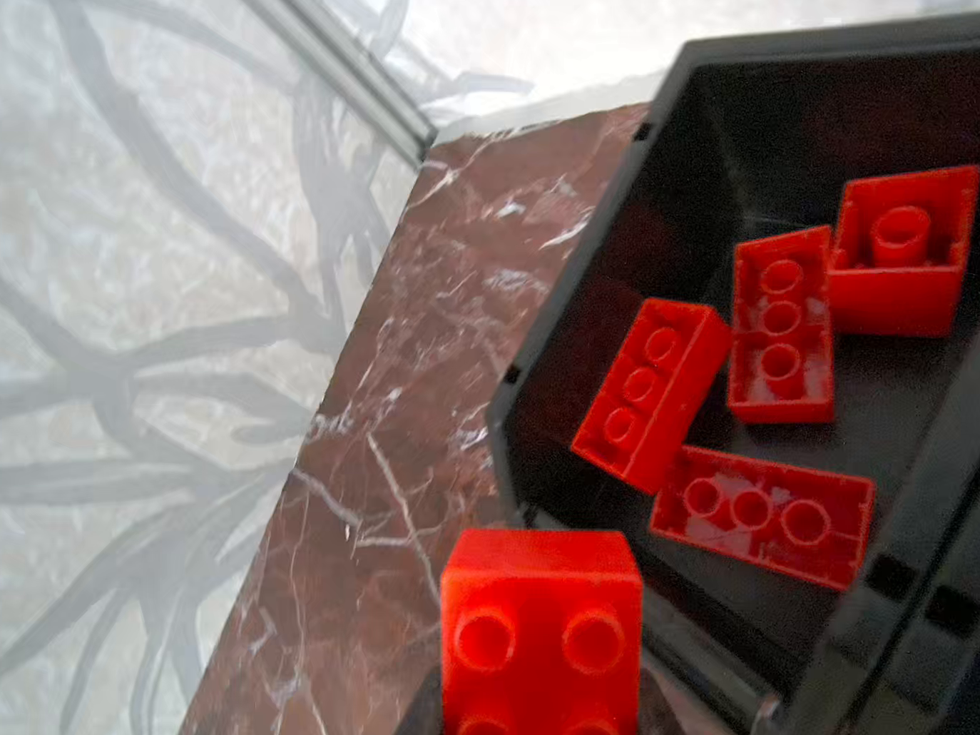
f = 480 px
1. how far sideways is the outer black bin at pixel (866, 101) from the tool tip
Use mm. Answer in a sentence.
Laterally, the outer black bin lies away from the gripper tips by 95 millimeters right.
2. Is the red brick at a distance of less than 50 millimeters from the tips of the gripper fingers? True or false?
true
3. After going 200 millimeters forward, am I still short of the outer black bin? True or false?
false
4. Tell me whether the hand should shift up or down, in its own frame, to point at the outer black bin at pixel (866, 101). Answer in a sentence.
In the gripper frame, the vertical direction toward the outer black bin at pixel (866, 101) is up.
